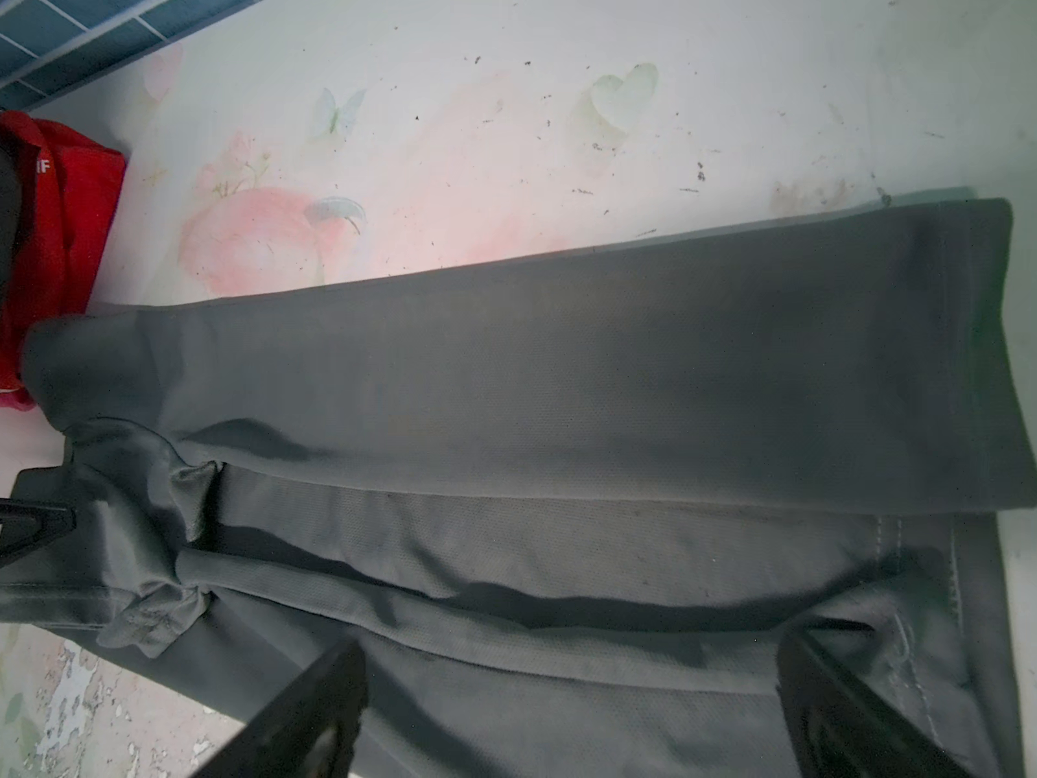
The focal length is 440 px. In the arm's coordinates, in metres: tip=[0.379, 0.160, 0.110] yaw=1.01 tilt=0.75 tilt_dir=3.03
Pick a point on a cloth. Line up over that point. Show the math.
Cloth: at (538, 377)
Going straight down, the gripper lands at: (644, 581)
Gap right in the image ≈ -0.044 m
Gap up in the image ≈ 0.083 m
Image right, in the arm's axes = (cos(yaw), sin(yaw)) = (cos(1.01), sin(1.01)) = (0.532, 0.847)
Image up, in the arm's axes = (-sin(yaw), cos(yaw)) = (-0.847, 0.532)
Move = gap right × image right + gap up × image up = -0.044 × (0.532, 0.847) + 0.083 × (-0.847, 0.532) = (-0.094, 0.007) m
Goal = tip + move = (0.379, 0.160) + (-0.094, 0.007) = (0.285, 0.167) m
Distance to move = √((-0.094)² + 0.007²) = 0.094 m
Lined up before moving (within 0.02 m)? 0.094 ≥ 0.02, so no
